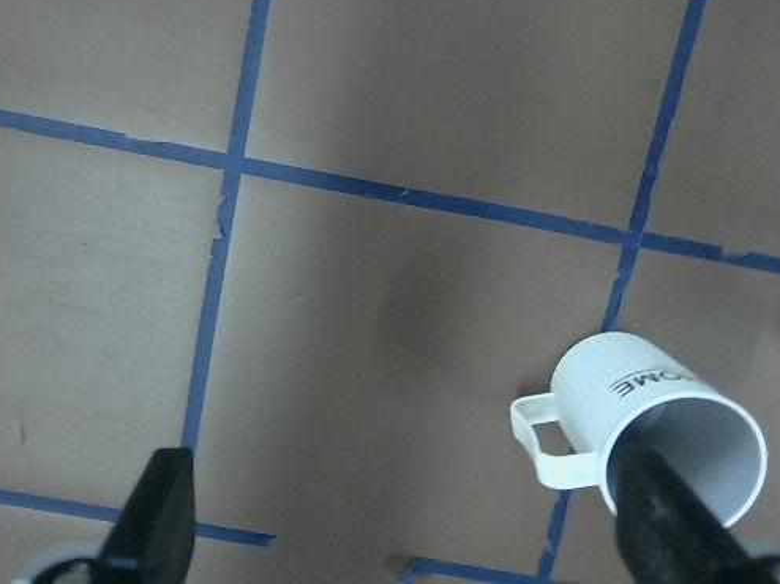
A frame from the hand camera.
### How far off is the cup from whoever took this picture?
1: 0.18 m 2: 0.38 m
2: 0.38 m

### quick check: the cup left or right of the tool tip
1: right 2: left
1: right

